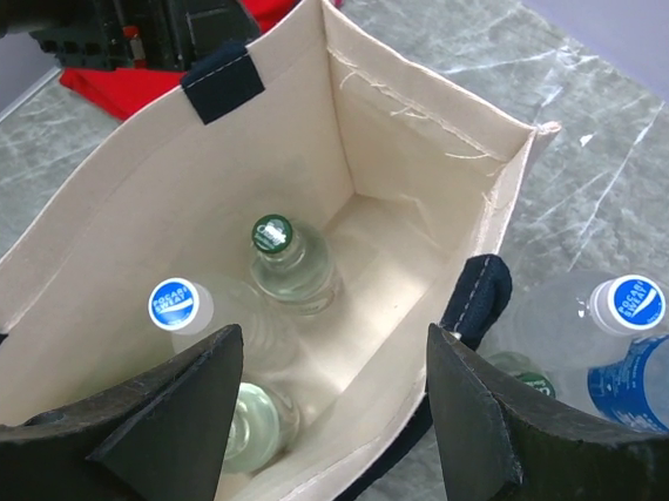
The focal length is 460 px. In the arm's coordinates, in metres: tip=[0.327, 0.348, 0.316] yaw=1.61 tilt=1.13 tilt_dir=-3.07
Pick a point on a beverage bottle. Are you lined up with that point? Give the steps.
Beverage bottle: at (294, 270)
Spot straight below the gripper: (368, 375)
Error right in the image ≈ -0.048 m
Error up in the image ≈ 0.070 m
Image right, in the arm's axes = (cos(yaw), sin(yaw)) = (cos(1.61), sin(1.61)) = (-0.039, 0.999)
Image up, in the arm's axes = (-sin(yaw), cos(yaw)) = (-0.999, -0.039)
Move = error right · image right + error up · image up = -0.048 · (-0.039, 0.999) + 0.070 · (-0.999, -0.039) = (-0.068, -0.051) m
Goal = tip + move = (0.327, 0.348) + (-0.068, -0.051) = (0.259, 0.297) m
Distance to move = √((-0.068)² + (-0.051)²) = 0.085 m
Lined up (within 0.02 m)? 0.085 ≥ 0.02, so no
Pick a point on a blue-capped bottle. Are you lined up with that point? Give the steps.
Blue-capped bottle: at (578, 322)
Spot straight below the gripper: (368, 375)
Error right in the image ≈ 0.131 m
Error up in the image ≈ 0.025 m
Image right, in the arm's axes = (cos(yaw), sin(yaw)) = (cos(1.61), sin(1.61)) = (-0.039, 0.999)
Image up, in the arm's axes = (-sin(yaw), cos(yaw)) = (-0.999, -0.039)
Move = error right · image right + error up · image up = 0.131 · (-0.039, 0.999) + 0.025 · (-0.999, -0.039) = (-0.030, 0.130) m
Goal = tip + move = (0.327, 0.348) + (-0.030, 0.130) = (0.297, 0.478) m
Distance to move = √((-0.030)² + 0.130²) = 0.133 m
Lined up (within 0.02 m)? 0.133 ≥ 0.02, so no
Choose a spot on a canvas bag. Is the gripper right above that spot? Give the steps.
Canvas bag: at (313, 126)
Spot straight below the gripper: (368, 375)
Error right in the image ≈ -0.029 m
Error up in the image ≈ 0.159 m
Image right, in the arm's axes = (cos(yaw), sin(yaw)) = (cos(1.61), sin(1.61)) = (-0.039, 0.999)
Image up, in the arm's axes = (-sin(yaw), cos(yaw)) = (-0.999, -0.039)
Move = error right · image right + error up · image up = -0.029 · (-0.039, 0.999) + 0.159 · (-0.999, -0.039) = (-0.158, -0.035) m
Goal = tip + move = (0.327, 0.348) + (-0.158, -0.035) = (0.169, 0.313) m
Distance to move = √((-0.158)² + (-0.035)²) = 0.162 m
Lined up (within 0.02 m)? 0.162 ≥ 0.02, so no
